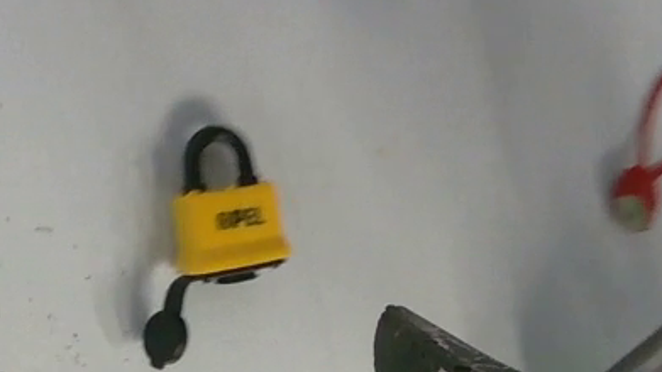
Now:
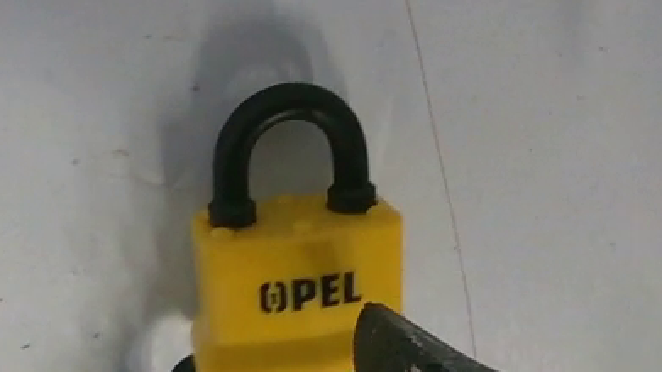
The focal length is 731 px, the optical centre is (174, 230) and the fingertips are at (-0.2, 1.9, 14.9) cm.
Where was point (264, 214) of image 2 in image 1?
[209, 187]
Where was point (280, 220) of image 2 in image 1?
[218, 188]
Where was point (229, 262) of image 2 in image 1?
[198, 204]
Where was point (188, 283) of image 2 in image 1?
[171, 237]
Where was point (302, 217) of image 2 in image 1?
[228, 186]
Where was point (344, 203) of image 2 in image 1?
[245, 182]
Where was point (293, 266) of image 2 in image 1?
[229, 204]
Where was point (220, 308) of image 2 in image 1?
[196, 230]
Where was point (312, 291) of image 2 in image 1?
[240, 217]
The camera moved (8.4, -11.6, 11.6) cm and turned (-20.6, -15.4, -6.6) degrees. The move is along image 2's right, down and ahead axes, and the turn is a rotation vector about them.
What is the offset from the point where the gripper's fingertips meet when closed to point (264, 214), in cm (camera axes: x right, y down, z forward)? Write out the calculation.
Match in image 1: (209, 187)
Lens distortion: small
Without the rotation = (209, 187) rotated by (20.6, 15.4, 6.6) degrees = (451, -89)
Shift in y = -89 - 214 = -303 px
Pixels from centre = -89 - 230 = -319 px
Depth = (focal length × move down - pixels from centre × move ahead) / shift = (731 × (-11.6) - (-319) × 11.6) / (-303) = (-8479.6 - (-3700.4)) / (-303) = -4779.2 / (-303) = 15.8 cm
Right of the camera = (x - centre x) × depth / focal length = (264 - 174) × 15.8 / 731 = 1.9 cm
Down from the camera = (y - centre y) × depth / focal length = (214 - 230) × 15.8 / 731 = -0.3 cm
Offset = (right, down, depth) - fingertips = (1.9, -0.3, 15.8) - (-0.2, 1.9, 14.9) = (2.1, -2.2, 0.9) cm
Would the fingertips close on that exact spot? no
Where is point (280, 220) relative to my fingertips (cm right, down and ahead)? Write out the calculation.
Match in image 1: (218, 188)
Lens distortion: small
Without the rotation = (218, 188) rotated by (20.6, 15.4, 6.6) degrees = (462, -87)
Shift in y = -87 - 220 = -307 px
Pixels from centre = -87 - 230 = -317 px
Depth = (focal length × move down - pixels from centre × move ahead) / shift = (731 × (-11.6) - (-317) × 11.6) / (-307) = (-8479.6 - (-3677.2)) / (-307) = -4802.4 / (-307) = 15.6 cm
Right of the camera = (x - centre x) × depth / focal length = (280 - 174) × 15.6 / 731 = 2.3 cm
Down from the camera = (y - centre y) × depth / focal length = (220 - 230) × 15.6 / 731 = -0.2 cm
Offset = (right, down, depth) - fingertips = (2.3, -0.2, 15.6) - (-0.2, 1.9, 14.9) = (2.5, -2.1, 0.7) cm
Would the fingertips close on that exact spot? no
